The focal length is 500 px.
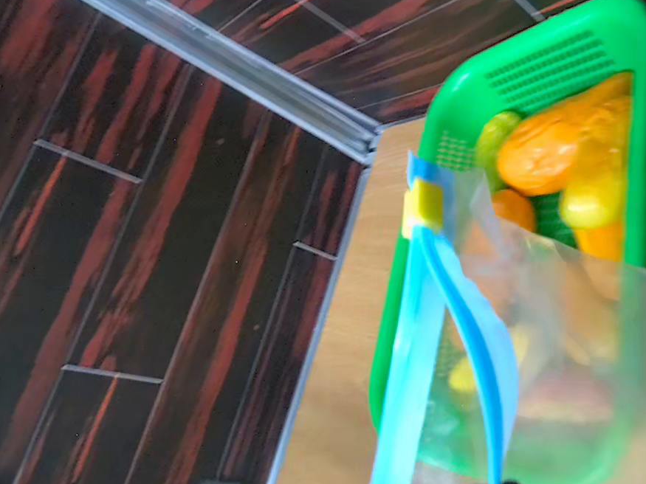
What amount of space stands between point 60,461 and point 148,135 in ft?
1.30

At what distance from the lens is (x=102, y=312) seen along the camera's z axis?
76.1 cm

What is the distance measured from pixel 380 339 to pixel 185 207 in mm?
414

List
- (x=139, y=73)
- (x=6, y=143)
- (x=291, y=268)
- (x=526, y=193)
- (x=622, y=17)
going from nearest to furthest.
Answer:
1. (x=622, y=17)
2. (x=526, y=193)
3. (x=6, y=143)
4. (x=139, y=73)
5. (x=291, y=268)

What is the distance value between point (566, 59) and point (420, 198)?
0.39 m

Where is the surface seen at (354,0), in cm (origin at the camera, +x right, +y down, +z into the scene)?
(3.8, -24.4, 54.6)

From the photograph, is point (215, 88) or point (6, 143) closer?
point (6, 143)

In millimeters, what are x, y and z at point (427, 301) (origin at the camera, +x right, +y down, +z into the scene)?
(24, 12, 109)

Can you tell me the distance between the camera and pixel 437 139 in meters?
0.53

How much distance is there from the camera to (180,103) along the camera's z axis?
79.3 centimetres

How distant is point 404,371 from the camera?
0.11 m

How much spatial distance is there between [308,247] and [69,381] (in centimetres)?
34.5

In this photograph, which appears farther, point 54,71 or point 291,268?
point 291,268

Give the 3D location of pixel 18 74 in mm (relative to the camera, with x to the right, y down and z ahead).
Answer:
(-334, -185, 715)

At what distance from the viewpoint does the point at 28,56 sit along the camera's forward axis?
0.72 meters

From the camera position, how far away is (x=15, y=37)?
71.4 cm

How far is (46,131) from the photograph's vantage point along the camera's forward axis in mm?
729

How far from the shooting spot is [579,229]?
34.9cm

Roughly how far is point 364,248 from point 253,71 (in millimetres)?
298

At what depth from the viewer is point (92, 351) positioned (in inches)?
29.80

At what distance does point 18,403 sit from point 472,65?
64.4 centimetres

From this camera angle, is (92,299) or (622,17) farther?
(92,299)

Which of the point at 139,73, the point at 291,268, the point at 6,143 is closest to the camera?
the point at 6,143
